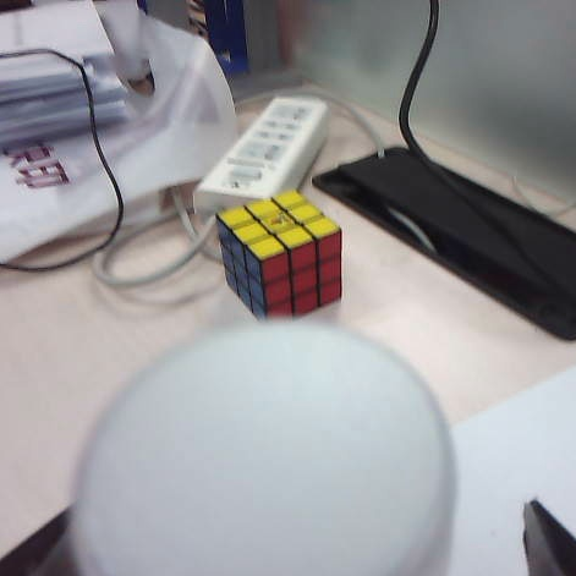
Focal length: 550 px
Q1. Would pushing the colour cube at <281, 245> toward the gripper mean moving it leftward in the camera's view?
(A) no
(B) yes
A1. A

Q2. If the gripper and the white power strip were listed in the camera's left-to-right order, would the white power strip come last?
(A) yes
(B) no
A2. B

Q3. In the camera's view, would moving the gripper a little to the right bring it sideways nearer to the white power strip?
(A) yes
(B) no
A3. B

Q4. If the colour cube at <281, 245> were slid left in the camera's view with the gripper held still, would the two get closer?
(A) yes
(B) no
A4. B

